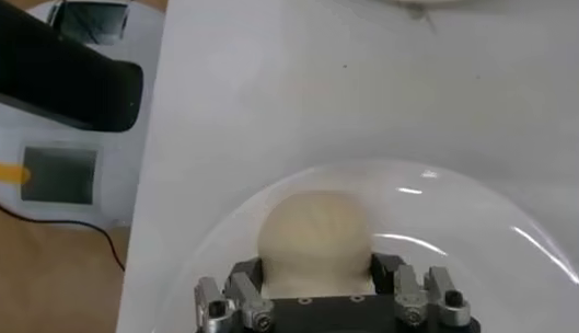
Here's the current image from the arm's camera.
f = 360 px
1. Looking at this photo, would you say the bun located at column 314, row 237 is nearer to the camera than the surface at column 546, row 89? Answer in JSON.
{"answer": true}
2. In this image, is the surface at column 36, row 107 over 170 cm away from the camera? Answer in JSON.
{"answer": false}
